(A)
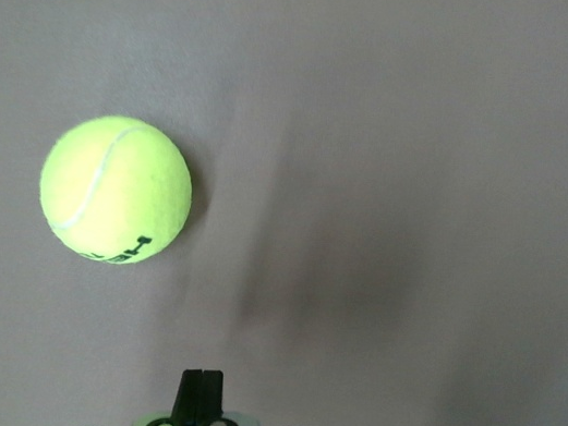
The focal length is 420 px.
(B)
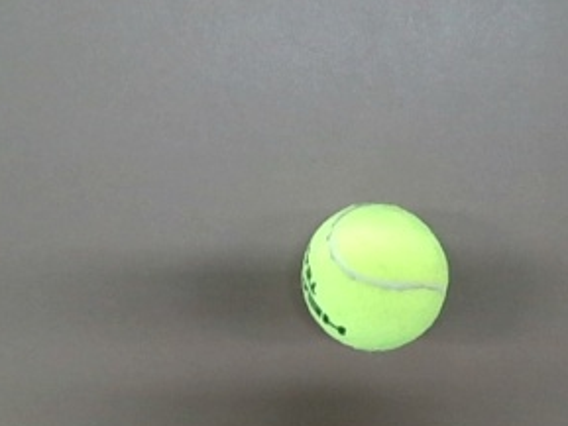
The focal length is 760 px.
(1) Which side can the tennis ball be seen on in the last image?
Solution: Right.
